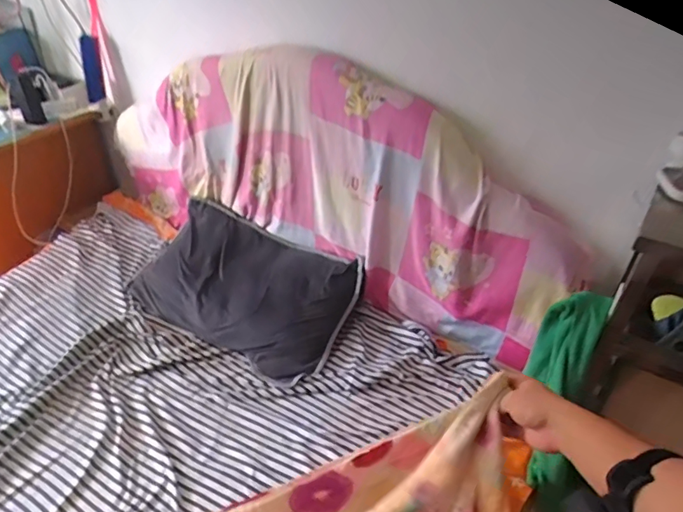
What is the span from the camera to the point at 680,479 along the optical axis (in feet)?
1.483

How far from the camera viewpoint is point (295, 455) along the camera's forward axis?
1.052 meters

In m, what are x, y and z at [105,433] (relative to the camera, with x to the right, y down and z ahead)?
(-0.520, 0.390, 1.098)

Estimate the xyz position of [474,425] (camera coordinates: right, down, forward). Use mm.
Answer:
(176, 225, 682)

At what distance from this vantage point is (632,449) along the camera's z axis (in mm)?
527

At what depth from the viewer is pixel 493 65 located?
716 mm

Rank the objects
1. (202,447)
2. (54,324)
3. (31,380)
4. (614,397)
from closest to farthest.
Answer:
1. (614,397)
2. (202,447)
3. (31,380)
4. (54,324)

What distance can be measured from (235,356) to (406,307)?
45.1 centimetres

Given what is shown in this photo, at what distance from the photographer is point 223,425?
44.30 inches

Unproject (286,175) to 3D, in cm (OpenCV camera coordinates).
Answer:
(-14.3, -20.8, 130.4)

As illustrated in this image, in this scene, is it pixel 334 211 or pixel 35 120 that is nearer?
pixel 334 211

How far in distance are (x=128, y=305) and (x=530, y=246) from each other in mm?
1058

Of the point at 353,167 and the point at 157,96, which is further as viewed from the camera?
the point at 157,96

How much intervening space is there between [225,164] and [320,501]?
931mm

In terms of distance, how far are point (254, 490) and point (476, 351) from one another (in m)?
0.610

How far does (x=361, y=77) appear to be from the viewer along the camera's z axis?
3.566 feet

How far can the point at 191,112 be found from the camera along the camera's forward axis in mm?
1365

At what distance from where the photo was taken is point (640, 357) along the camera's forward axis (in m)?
0.850

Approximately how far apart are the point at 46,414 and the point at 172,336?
0.329 m

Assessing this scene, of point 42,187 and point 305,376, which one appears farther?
point 42,187

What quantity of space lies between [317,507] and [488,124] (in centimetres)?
69.7

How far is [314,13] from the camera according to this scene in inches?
52.38

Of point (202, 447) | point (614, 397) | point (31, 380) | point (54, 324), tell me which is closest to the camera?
point (614, 397)
